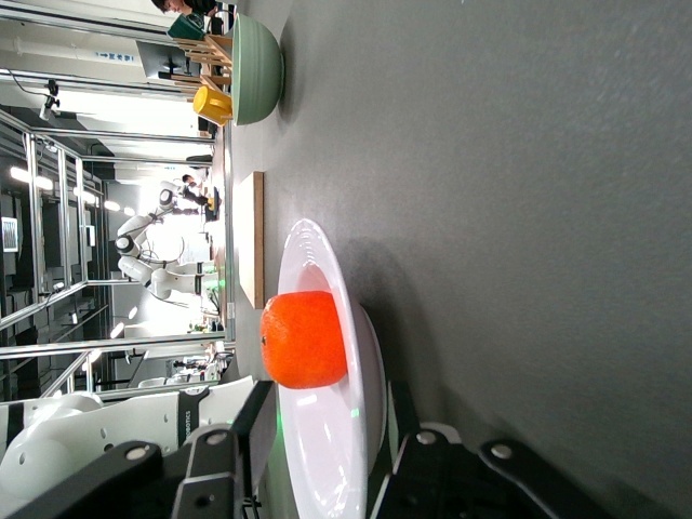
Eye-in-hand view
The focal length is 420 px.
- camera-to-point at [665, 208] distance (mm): 94
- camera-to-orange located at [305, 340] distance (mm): 234
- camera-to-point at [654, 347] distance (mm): 97
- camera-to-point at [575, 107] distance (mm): 116
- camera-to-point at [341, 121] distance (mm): 313
